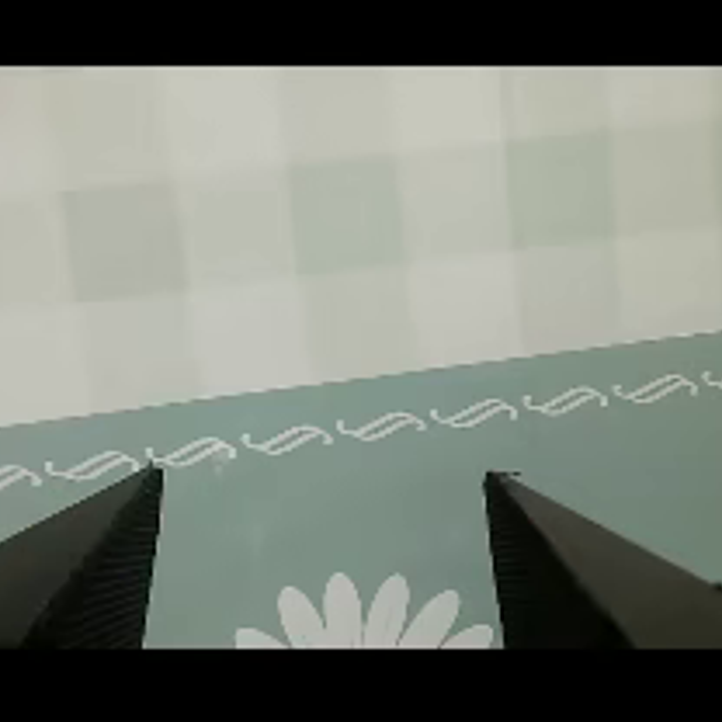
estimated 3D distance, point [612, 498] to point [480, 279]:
98 mm.
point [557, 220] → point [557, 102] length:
42 mm.
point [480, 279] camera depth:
308 mm.
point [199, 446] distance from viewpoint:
300 mm.
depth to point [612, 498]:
321 mm.
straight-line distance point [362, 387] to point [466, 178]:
84 mm.
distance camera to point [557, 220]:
310 mm.
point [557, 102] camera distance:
306 mm.
